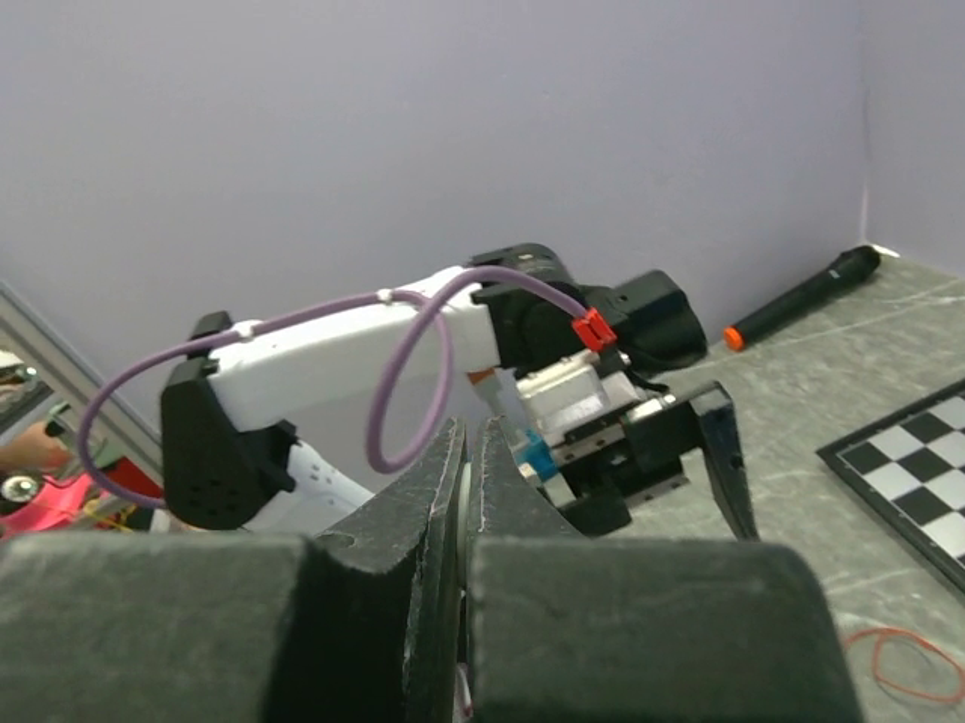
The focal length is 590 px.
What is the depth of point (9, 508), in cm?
126.9
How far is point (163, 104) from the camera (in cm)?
55.6
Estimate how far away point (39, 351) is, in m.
0.58
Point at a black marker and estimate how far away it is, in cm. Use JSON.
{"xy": [855, 264], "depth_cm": 82.4}
